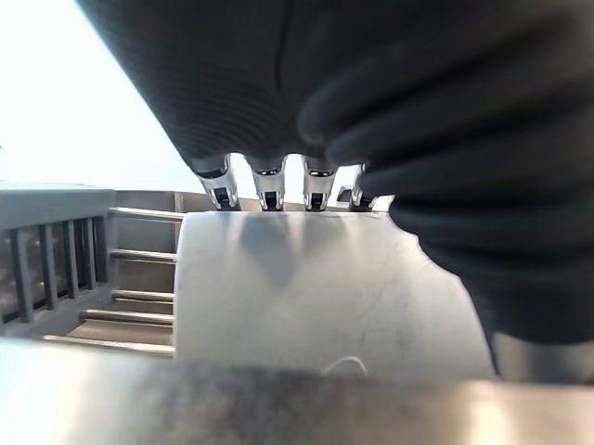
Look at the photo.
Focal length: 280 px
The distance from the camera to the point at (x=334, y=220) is 12.0 cm.
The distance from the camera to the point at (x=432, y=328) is 9.4 cm.
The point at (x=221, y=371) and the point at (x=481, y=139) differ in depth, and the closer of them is the point at (x=481, y=139).
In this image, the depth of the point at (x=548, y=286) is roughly 5.5 cm.
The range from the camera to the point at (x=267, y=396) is 7.2 cm.
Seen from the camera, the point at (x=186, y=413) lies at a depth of 6.7 cm.
